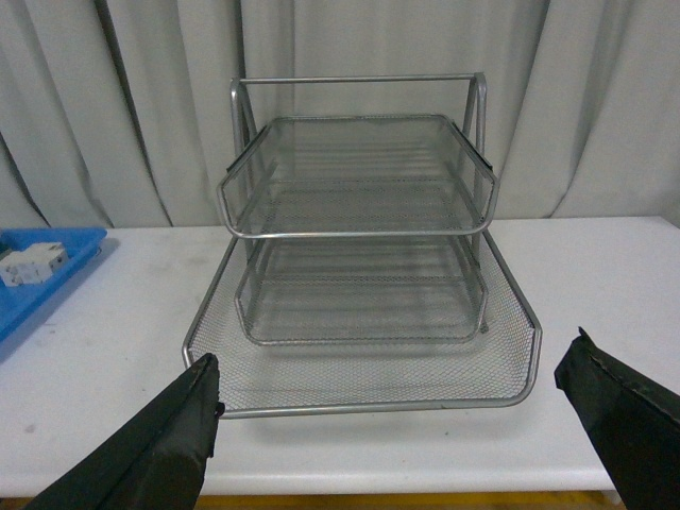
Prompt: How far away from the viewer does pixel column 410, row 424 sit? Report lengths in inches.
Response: 15.8 in

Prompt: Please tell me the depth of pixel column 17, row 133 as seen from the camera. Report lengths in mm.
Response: 653 mm

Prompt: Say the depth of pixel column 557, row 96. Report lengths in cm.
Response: 61.9 cm

